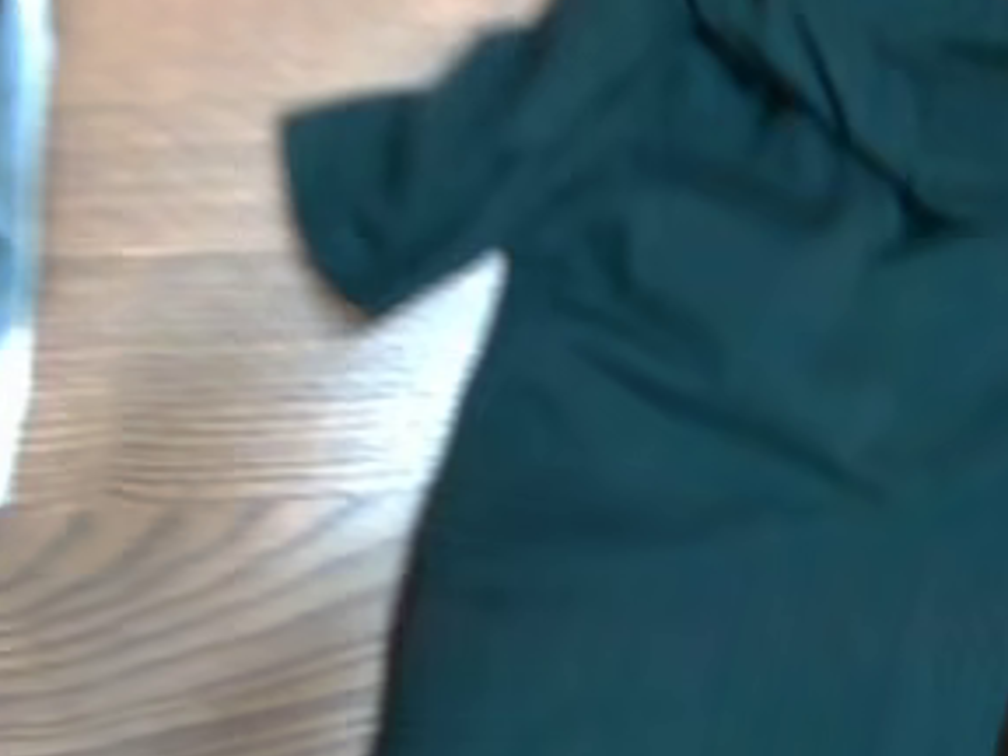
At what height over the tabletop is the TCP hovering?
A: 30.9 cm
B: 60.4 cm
A
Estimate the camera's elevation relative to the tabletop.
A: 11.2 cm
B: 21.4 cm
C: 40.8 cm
C
